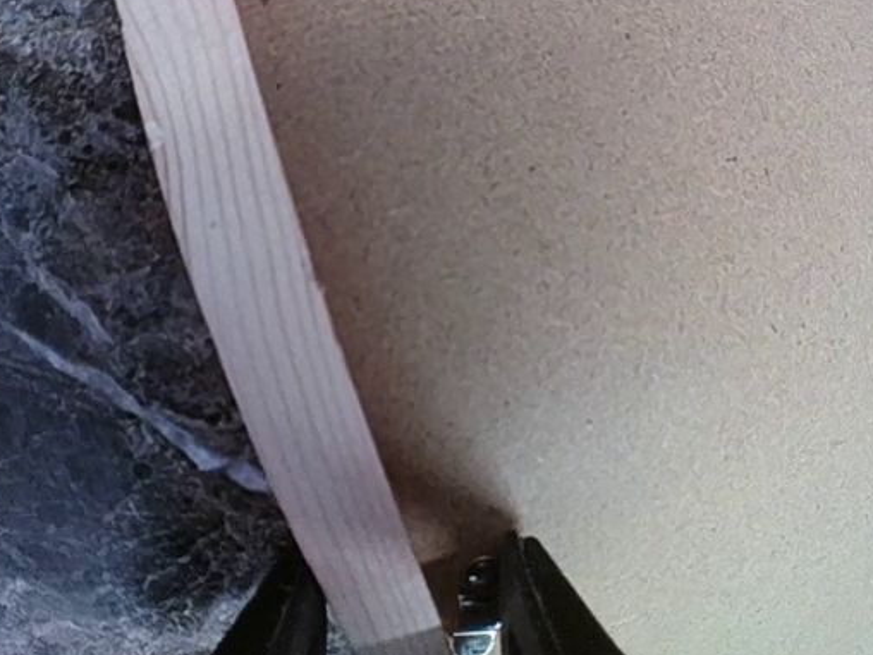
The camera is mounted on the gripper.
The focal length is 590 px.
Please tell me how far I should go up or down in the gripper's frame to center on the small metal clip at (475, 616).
down: 1.9 centimeters
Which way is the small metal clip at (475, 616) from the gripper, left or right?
right
